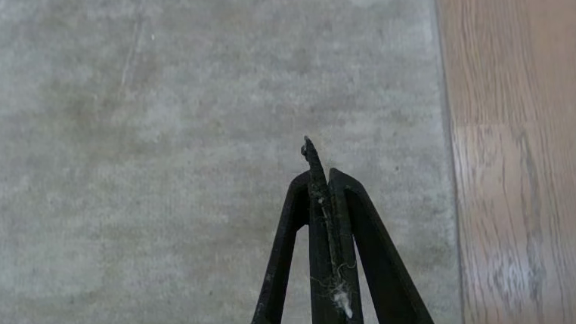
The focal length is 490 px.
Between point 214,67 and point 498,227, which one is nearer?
point 498,227

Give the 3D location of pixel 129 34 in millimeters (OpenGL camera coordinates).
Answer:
(-239, 190, -754)

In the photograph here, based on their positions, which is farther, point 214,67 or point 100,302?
point 214,67

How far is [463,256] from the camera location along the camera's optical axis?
0.67 metres

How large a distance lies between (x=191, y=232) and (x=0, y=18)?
451mm

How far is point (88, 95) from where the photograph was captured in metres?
0.73

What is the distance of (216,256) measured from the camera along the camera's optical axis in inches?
26.04

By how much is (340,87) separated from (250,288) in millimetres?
314

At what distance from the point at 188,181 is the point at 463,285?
40.6 cm

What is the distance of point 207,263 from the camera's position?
659mm

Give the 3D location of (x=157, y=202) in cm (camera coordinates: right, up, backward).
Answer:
(-18.3, -5.7, -68.3)

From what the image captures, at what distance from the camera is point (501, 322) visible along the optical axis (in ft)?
2.10

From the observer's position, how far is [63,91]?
73.2 centimetres

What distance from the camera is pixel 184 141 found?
2.319 feet

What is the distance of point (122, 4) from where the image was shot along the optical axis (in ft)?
2.52

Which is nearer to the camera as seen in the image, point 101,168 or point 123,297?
point 123,297

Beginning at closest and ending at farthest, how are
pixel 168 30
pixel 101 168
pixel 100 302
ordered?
pixel 100 302 < pixel 101 168 < pixel 168 30

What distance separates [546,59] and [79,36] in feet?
2.28

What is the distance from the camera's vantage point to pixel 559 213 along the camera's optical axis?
679mm

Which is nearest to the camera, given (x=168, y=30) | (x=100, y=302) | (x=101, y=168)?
(x=100, y=302)

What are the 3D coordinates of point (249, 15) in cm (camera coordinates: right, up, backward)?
(-5.9, 21.8, -75.9)

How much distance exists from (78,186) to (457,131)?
0.55 meters

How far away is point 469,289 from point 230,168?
0.37 meters
